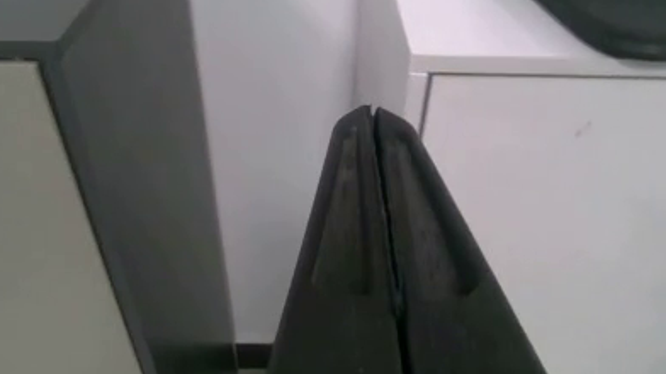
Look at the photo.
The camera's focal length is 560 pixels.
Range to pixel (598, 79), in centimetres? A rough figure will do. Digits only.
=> 27
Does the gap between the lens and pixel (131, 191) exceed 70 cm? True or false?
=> False.
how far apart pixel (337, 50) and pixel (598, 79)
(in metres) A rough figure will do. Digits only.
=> 0.32
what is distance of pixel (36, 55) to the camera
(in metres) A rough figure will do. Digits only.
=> 0.26
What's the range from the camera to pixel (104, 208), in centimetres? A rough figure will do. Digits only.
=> 33
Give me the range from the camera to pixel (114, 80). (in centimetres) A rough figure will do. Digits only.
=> 34
